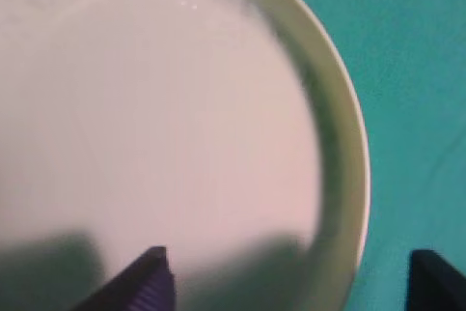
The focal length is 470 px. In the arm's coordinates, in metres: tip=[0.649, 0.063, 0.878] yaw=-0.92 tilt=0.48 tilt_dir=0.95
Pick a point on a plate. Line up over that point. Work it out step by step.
Plate: pixel (170, 103)
Spot straight below the gripper: (306, 213)
Offset right in the picture ≈ -0.052 m
Offset up in the picture ≈ 0.042 m
Picture right, in the arm's axes = (cos(yaw), sin(yaw)) = (cos(-0.92), sin(-0.92)) = (0.606, -0.796)
Picture up, in the arm's axes = (-sin(yaw), cos(yaw)) = (0.796, 0.606)
Move = offset right × picture right + offset up × picture up = -0.052 × (0.606, -0.796) + 0.042 × (0.796, 0.606) = (0.002, 0.067) m
New position = tip + move = (0.649, 0.063) + (0.002, 0.067) = (0.651, 0.130) m
Distance to move = √(0.002² + 0.067²) = 0.067 m
Already lined up (within 0.02 m)? 0.067 ≥ 0.02, so no
